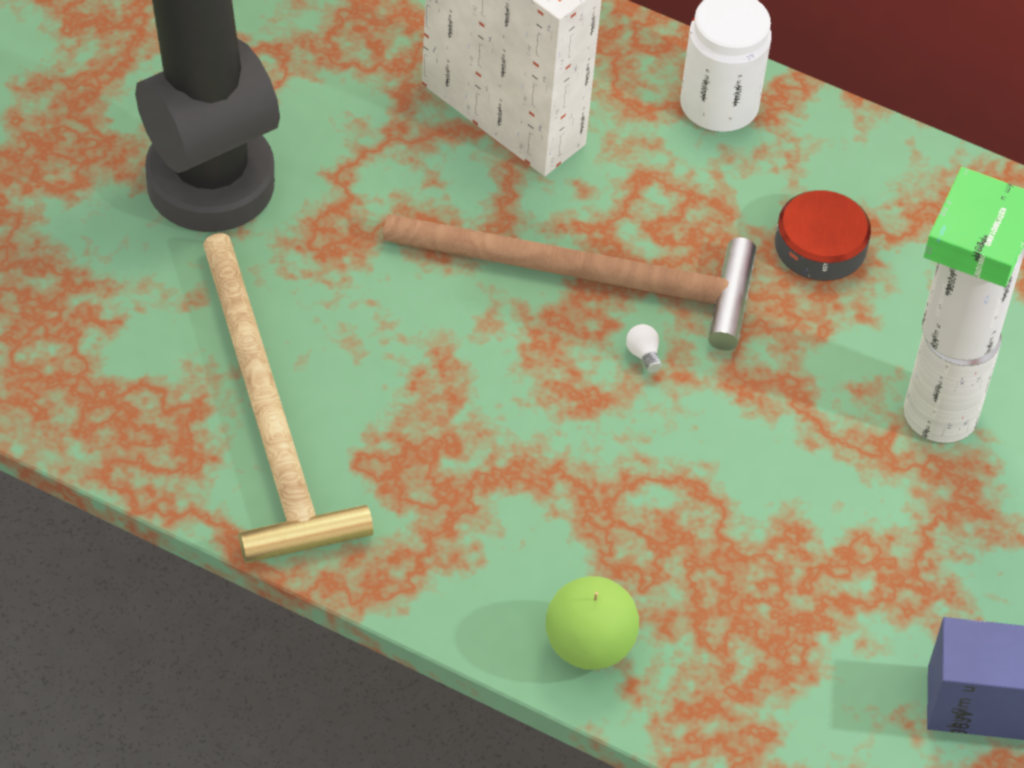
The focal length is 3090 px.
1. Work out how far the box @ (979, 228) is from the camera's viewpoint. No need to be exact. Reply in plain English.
That's 8 ft.
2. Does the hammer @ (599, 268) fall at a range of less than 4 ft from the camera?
no
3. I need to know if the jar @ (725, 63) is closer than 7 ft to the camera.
no
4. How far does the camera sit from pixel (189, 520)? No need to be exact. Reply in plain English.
It's 9 ft away.
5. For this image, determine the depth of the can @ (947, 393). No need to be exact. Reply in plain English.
Roughly 9 ft from the viewpoint.
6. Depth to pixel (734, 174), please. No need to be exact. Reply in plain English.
It's 9 ft away.
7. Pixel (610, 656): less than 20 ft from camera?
yes
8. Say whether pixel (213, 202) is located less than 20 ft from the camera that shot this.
yes
